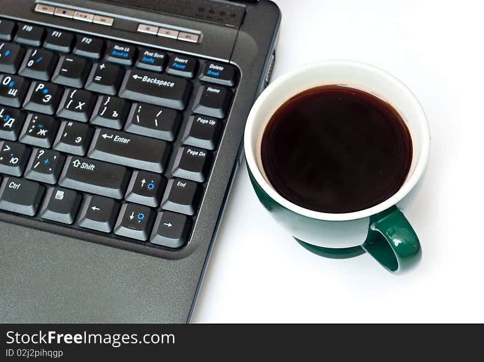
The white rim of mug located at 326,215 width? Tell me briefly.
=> Just about 8.6cm.
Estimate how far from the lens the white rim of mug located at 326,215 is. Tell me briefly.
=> Approximately 38.5cm.
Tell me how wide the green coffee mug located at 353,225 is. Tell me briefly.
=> Around 8.5cm, I'd say.
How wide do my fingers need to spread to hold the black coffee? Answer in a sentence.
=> I'd estimate 7.5cm.
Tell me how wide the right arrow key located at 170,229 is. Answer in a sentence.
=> My estimate is 2.0cm.
